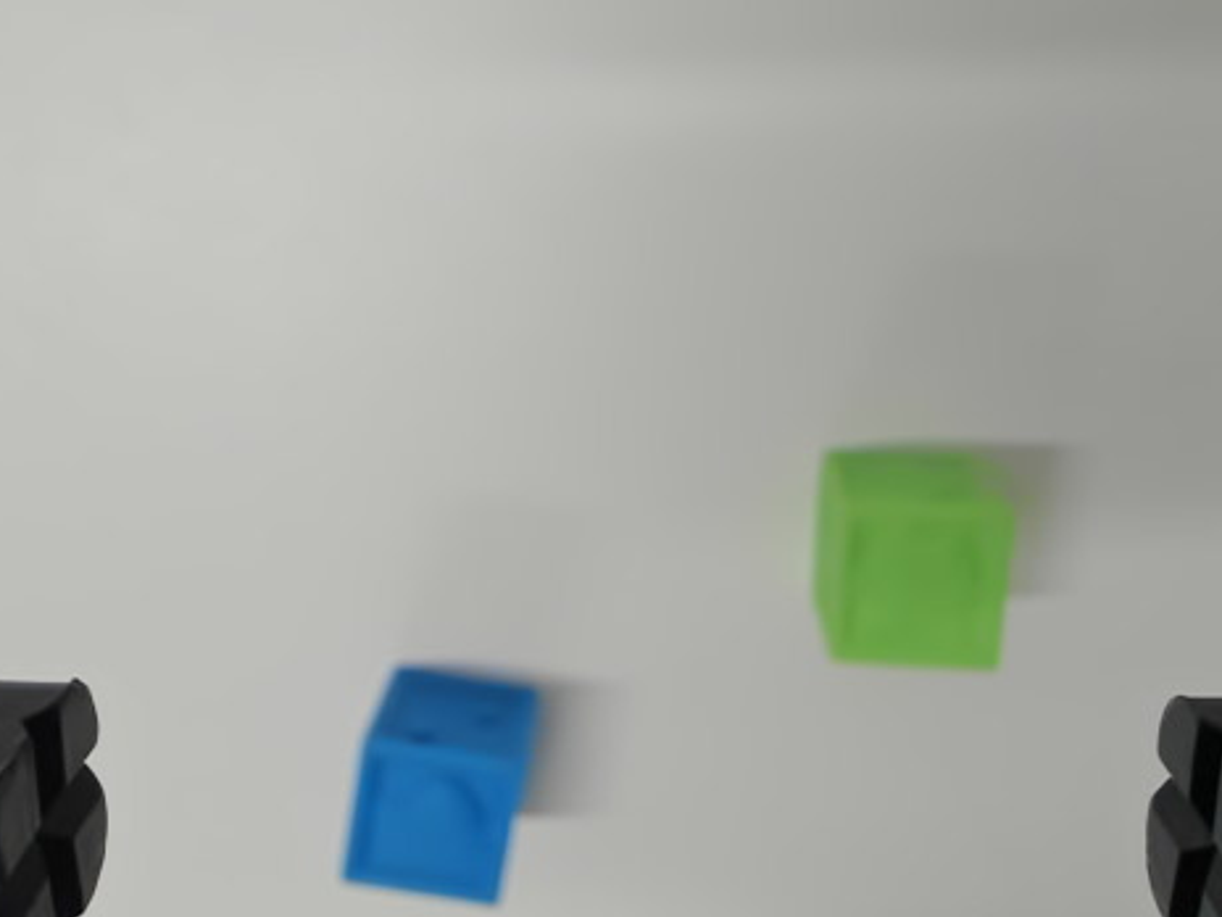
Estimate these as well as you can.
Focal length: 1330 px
<question>Any idea how wide the blue cube seen at x=441, y=781 is?</question>
<answer>Measured across, the blue cube seen at x=441, y=781 comes to 5.5 cm.</answer>
<question>What is the depth value of the blue cube seen at x=441, y=781?</question>
<answer>The blue cube seen at x=441, y=781 sits 45.0 cm from the camera.</answer>
<question>distance the white tabletop seen at x=583, y=133 and the blue cube seen at x=441, y=781</question>
<answer>A straight line from the white tabletop seen at x=583, y=133 to the blue cube seen at x=441, y=781 would be 22.2 cm long.</answer>
<question>Give me the range from the camera to the green cube seen at x=915, y=554.</question>
<answer>The estimated depth of the green cube seen at x=915, y=554 from the camera is 42.5 cm.</answer>
